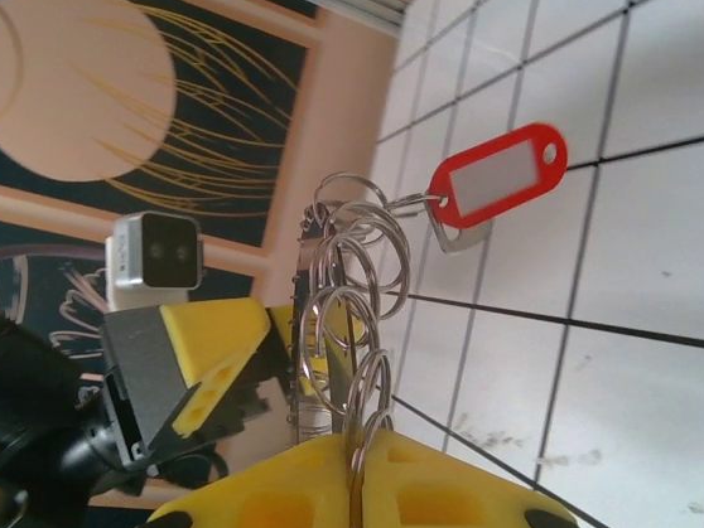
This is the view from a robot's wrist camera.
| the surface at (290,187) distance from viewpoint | 0.737m |
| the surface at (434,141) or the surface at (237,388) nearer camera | the surface at (237,388) |
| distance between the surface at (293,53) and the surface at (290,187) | 0.198m |
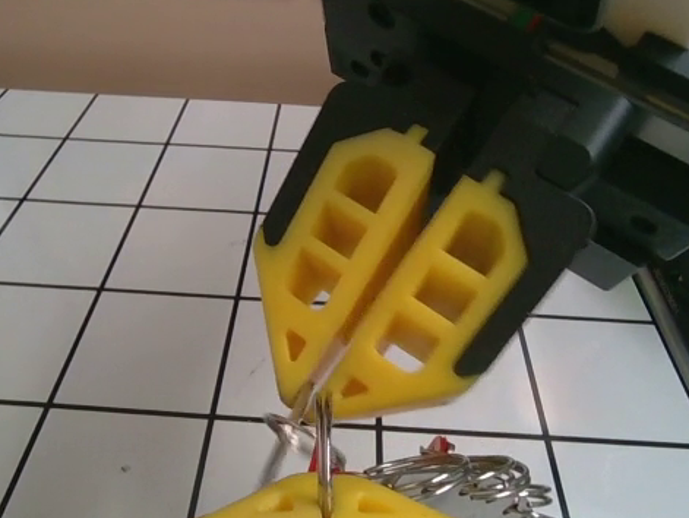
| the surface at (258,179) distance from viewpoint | 0.523m |
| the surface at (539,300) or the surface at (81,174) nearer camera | the surface at (539,300) |
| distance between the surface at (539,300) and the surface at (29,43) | 0.713m |
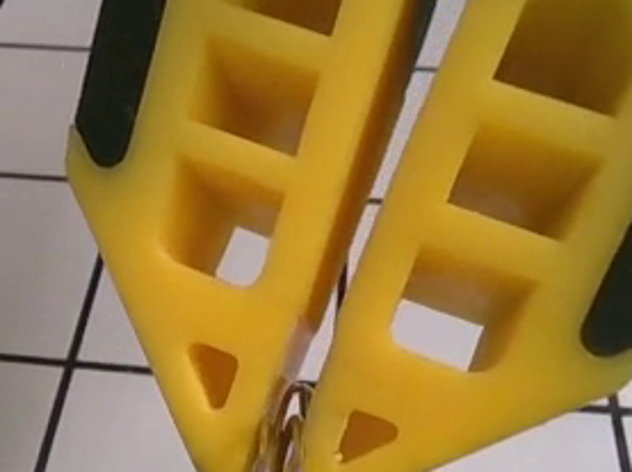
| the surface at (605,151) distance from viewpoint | 0.079m |
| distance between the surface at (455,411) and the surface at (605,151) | 0.027m |
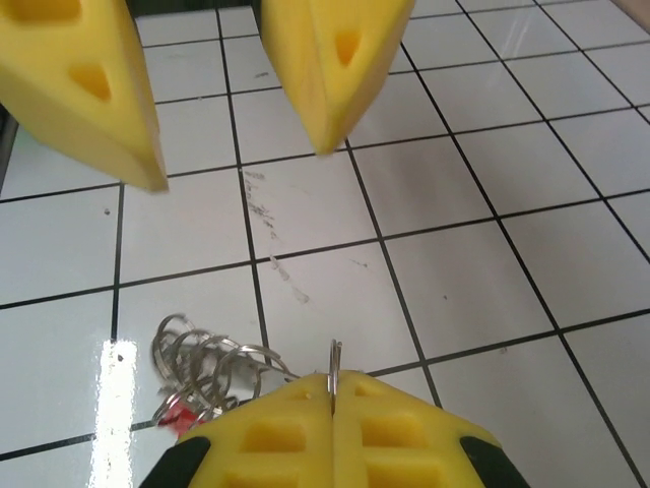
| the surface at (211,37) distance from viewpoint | 0.455m |
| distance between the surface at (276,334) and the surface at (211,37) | 0.364m |
